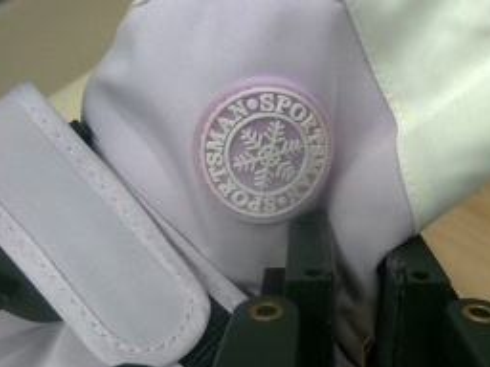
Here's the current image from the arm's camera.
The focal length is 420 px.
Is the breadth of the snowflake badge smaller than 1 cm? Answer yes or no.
No.
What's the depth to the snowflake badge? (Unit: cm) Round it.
8 cm.
